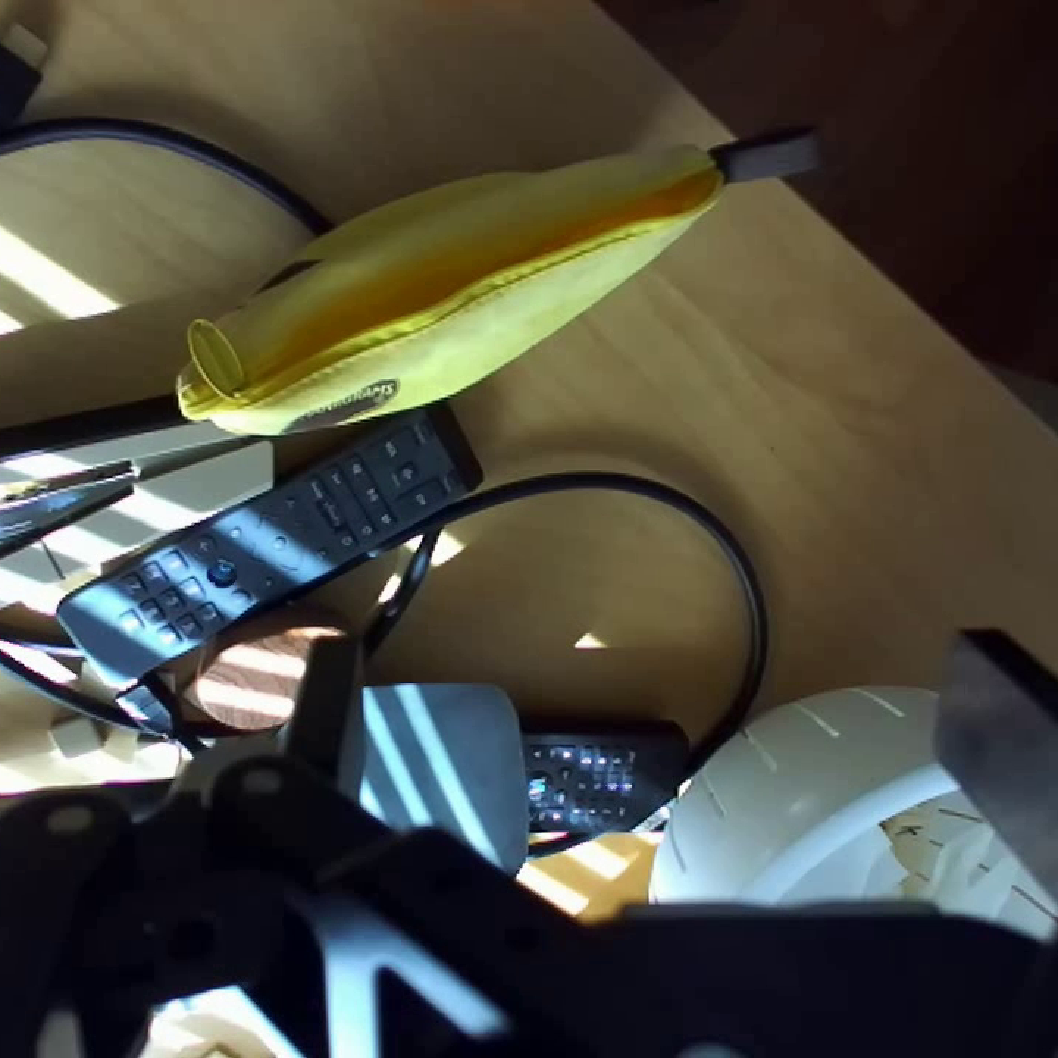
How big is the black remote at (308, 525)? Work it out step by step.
Actual size ~ 17.9 cm
Edge pixels: (79, 647), (466, 442)
Size in pixels = sqrt((466 - 79)**2 + (647 - 442)**2) = 438 px
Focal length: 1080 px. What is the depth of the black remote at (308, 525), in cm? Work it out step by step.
Depth = focal length * actual size / size in pixels = 1080 * 17.9 / 438 = 44.1 cm
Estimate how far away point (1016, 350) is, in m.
1.316
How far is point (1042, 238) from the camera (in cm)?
127.2
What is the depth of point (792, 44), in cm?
114.6
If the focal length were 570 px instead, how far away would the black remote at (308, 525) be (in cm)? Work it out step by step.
Depth = focal length * actual size / size in pixels = 570 * 17.9 / 438 = 23.3 cm
